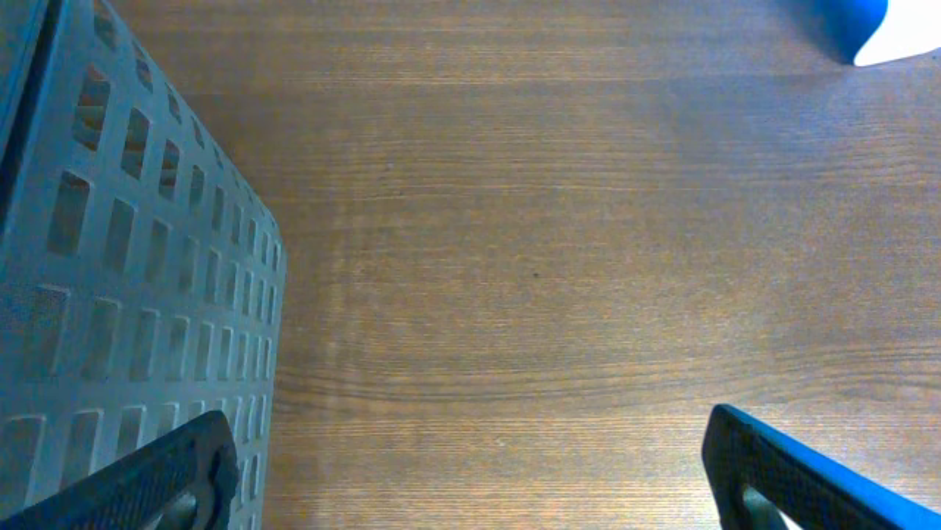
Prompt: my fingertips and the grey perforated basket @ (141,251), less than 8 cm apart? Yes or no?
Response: No

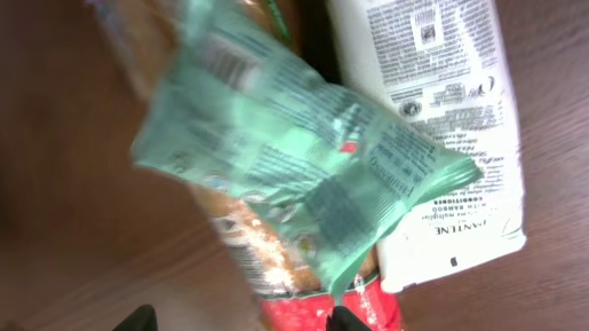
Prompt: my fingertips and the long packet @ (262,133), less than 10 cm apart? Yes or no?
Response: Yes

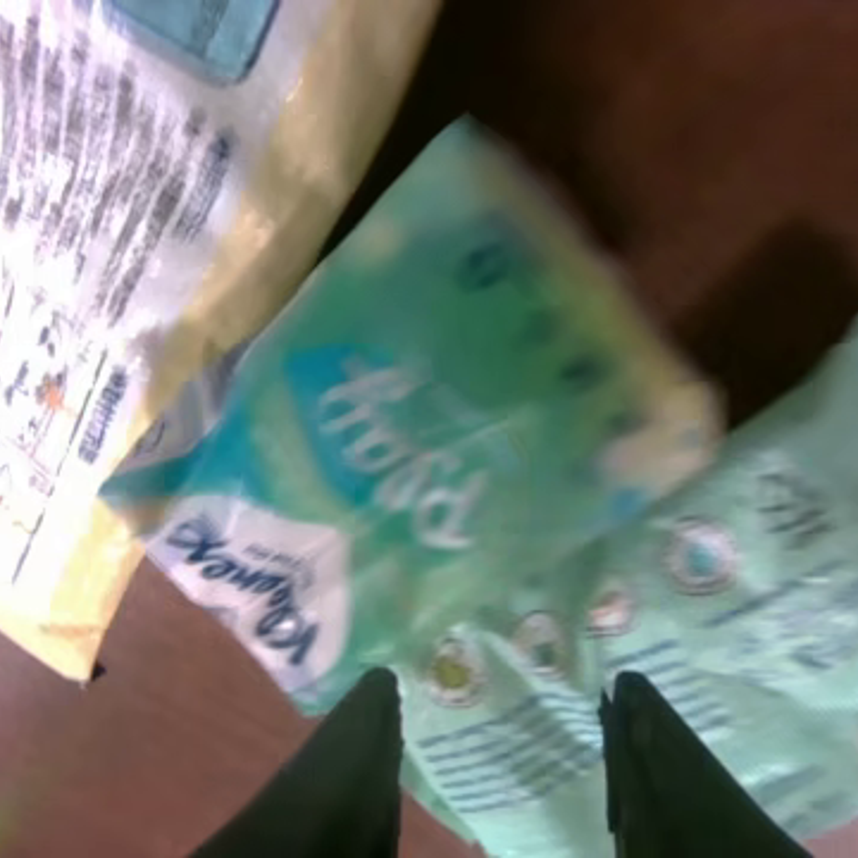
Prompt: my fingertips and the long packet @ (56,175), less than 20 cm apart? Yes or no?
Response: Yes

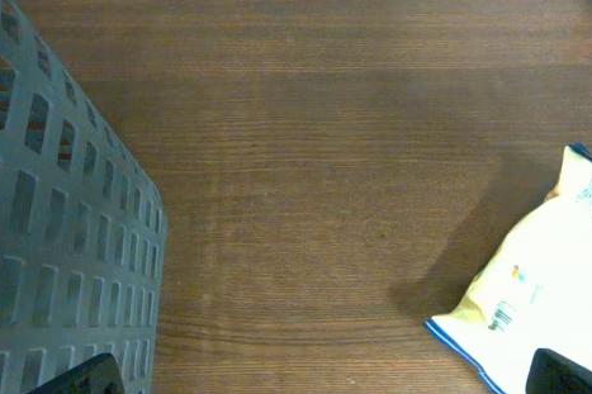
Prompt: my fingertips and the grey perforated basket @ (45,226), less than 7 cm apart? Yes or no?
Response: No

